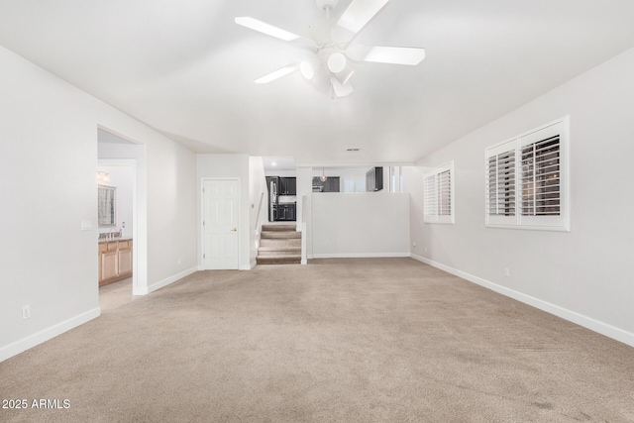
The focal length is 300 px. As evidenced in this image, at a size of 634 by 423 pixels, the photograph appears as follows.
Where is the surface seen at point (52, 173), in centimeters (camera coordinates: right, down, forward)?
(-261, -37, 293)

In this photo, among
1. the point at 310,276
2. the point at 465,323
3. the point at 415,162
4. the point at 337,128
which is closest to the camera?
the point at 465,323

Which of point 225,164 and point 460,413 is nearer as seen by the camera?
point 460,413

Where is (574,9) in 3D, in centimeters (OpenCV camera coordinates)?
(176, -139, 204)

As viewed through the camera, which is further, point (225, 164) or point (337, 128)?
point (225, 164)

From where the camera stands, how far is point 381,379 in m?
2.08

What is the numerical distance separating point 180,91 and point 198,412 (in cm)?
306

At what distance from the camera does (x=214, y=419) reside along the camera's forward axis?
169 centimetres

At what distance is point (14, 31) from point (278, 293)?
387 cm

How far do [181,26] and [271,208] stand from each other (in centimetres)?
967

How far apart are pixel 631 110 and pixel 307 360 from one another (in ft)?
11.5

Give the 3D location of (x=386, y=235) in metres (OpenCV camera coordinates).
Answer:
(2.03, 0.69, 8.66)

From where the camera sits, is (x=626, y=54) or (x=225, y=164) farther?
(x=225, y=164)

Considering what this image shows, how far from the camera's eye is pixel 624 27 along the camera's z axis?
2.26 meters

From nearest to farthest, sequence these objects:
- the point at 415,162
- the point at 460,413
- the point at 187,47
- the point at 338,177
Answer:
1. the point at 460,413
2. the point at 187,47
3. the point at 415,162
4. the point at 338,177

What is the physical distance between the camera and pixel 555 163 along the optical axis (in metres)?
3.39

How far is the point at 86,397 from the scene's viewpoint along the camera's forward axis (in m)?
1.91

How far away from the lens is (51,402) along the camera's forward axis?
1.87 meters

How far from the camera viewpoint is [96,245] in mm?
3500

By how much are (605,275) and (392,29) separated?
2985mm

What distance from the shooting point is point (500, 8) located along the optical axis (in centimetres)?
203

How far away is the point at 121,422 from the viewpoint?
1677 millimetres

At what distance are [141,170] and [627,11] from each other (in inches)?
219
